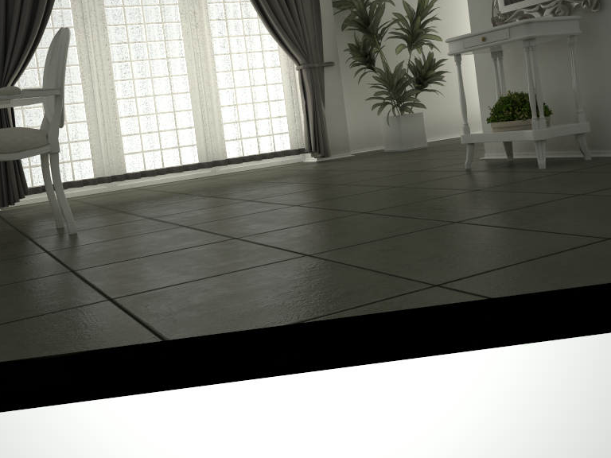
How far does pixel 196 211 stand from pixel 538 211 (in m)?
1.96

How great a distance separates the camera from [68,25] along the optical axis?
18.8 feet

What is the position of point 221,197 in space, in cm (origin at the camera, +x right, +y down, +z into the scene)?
(-53, -20, 443)

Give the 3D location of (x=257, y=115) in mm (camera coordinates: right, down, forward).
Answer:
(-453, -1064, 6544)

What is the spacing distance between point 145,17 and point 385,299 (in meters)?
5.12

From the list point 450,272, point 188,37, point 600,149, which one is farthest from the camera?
point 188,37

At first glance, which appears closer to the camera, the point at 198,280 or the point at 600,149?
the point at 198,280

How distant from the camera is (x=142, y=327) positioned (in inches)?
62.7

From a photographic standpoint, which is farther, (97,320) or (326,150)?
(326,150)

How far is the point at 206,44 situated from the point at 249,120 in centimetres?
82

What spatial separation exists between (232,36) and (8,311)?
195 inches

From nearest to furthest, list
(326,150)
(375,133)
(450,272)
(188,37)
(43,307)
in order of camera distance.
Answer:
1. (450,272)
2. (43,307)
3. (188,37)
4. (326,150)
5. (375,133)

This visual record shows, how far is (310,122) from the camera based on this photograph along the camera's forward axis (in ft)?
21.6

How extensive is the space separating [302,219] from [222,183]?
2726 mm

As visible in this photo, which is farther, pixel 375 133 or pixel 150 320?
pixel 375 133

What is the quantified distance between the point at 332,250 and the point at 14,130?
196 centimetres

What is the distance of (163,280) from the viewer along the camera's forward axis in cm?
209

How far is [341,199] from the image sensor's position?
3.52 m

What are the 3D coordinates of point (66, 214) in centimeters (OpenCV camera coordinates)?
(-119, -7, 347)

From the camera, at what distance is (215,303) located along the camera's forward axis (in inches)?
68.4

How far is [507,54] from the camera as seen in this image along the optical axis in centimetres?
453

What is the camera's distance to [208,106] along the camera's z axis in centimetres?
641

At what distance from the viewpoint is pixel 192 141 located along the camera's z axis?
626 cm
